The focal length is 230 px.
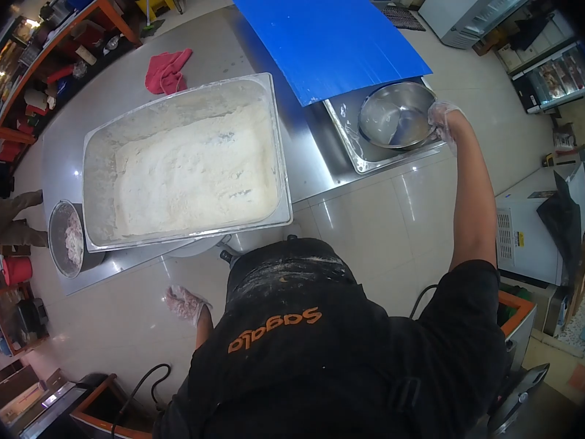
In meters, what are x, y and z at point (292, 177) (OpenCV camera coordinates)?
(0.000, -0.105, 0.559)

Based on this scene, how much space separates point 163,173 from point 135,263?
0.948 feet

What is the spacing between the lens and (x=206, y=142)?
1.773 feet

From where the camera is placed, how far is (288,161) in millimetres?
558

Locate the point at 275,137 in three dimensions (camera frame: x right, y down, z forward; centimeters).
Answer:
(-3.3, -15.6, 40.7)

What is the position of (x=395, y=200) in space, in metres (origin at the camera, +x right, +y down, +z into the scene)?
(0.731, -0.134, 1.483)

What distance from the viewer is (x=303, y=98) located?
0.448m

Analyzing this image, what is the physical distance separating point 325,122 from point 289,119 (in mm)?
98

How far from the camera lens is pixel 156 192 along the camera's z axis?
518 mm

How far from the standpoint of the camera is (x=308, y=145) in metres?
0.553

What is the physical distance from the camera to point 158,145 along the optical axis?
1.728ft

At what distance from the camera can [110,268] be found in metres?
0.533

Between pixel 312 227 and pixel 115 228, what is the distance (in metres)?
1.121

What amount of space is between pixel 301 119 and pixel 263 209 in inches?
10.07

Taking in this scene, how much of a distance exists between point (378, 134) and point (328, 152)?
14.2 cm

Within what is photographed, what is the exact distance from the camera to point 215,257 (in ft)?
4.579

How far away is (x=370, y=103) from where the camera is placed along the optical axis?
51.4 cm
